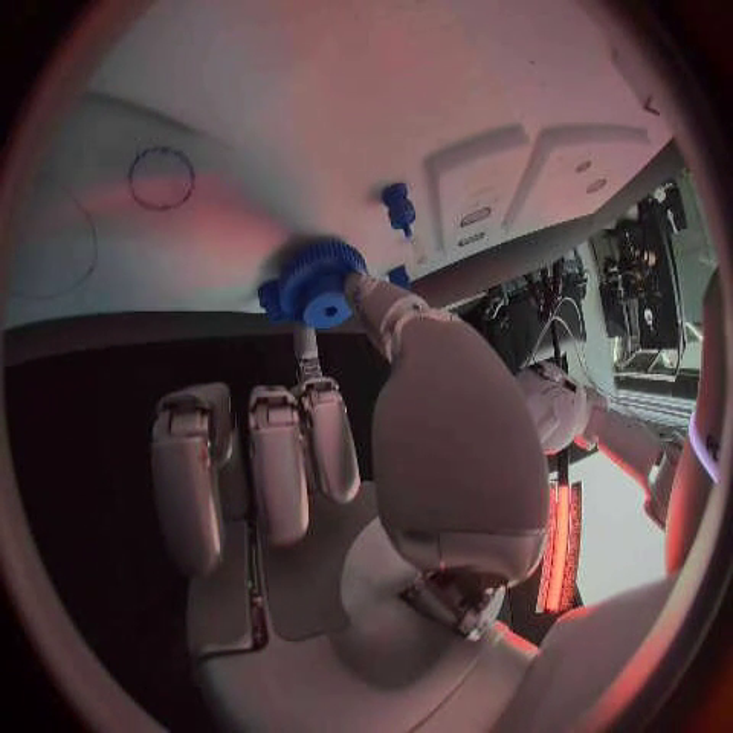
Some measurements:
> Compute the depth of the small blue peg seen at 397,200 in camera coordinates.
It's roughly 9.0 cm from the lens.
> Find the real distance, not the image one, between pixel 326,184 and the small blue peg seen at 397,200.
Just about 3.7 cm.
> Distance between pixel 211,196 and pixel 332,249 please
Roughly 6.6 cm in a straight line.
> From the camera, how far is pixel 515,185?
Looks like 9.1 cm.
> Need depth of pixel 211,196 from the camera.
Depth: 5.5 cm.
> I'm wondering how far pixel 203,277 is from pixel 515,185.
19.8 cm or so.
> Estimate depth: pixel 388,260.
17.2 cm, roughly.
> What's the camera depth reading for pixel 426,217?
Roughly 12.1 cm.
